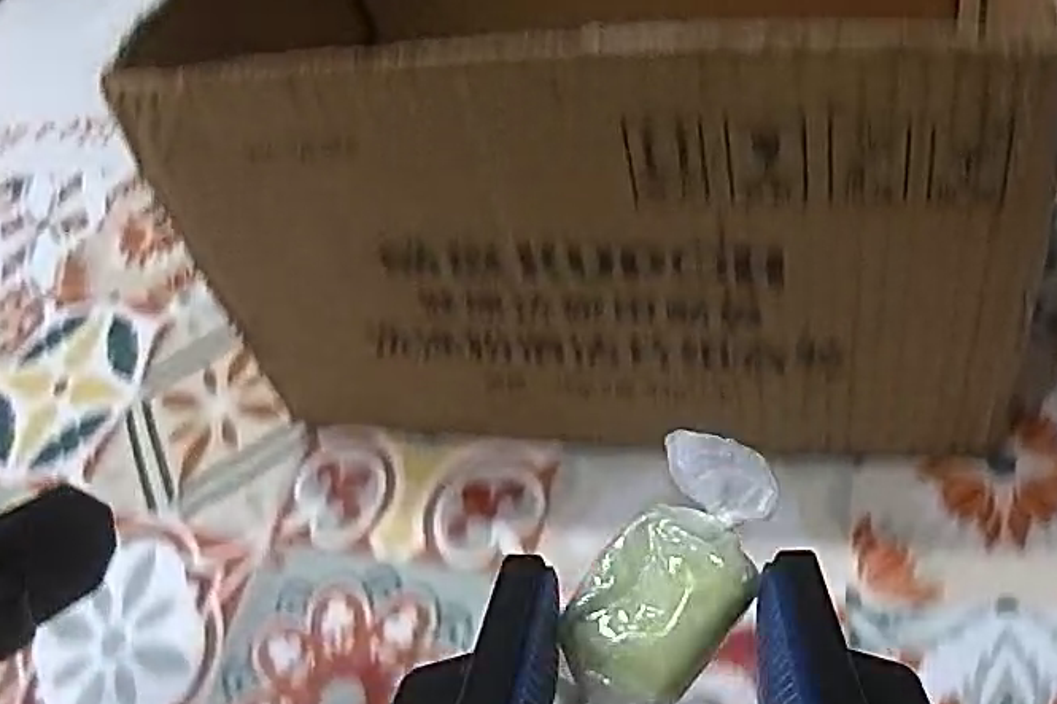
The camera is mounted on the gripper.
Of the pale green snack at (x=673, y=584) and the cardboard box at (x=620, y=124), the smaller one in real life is the pale green snack.
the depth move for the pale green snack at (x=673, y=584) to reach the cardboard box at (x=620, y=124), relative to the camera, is farther
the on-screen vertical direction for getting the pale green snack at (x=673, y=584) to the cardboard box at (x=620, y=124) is up
